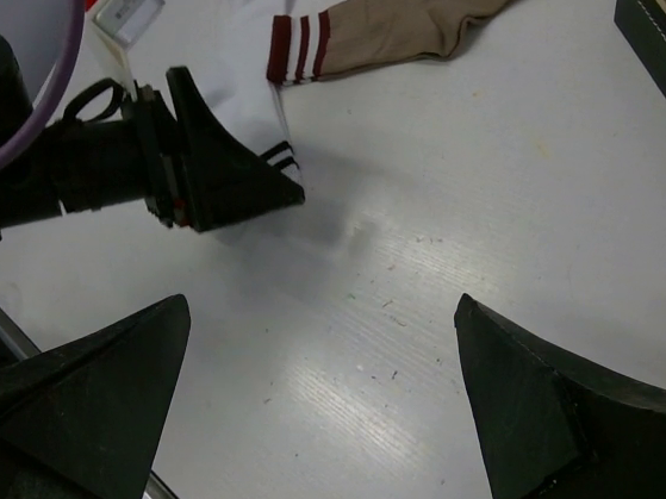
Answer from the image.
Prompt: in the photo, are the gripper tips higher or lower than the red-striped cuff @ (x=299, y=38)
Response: Lower.

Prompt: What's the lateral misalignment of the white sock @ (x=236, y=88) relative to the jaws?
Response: Left 10.1 centimetres.

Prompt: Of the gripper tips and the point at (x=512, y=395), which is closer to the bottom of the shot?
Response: The point at (x=512, y=395).

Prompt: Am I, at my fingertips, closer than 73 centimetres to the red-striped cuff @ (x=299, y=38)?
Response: Yes.

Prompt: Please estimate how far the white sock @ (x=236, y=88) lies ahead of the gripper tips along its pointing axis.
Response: Approximately 35.3 centimetres.

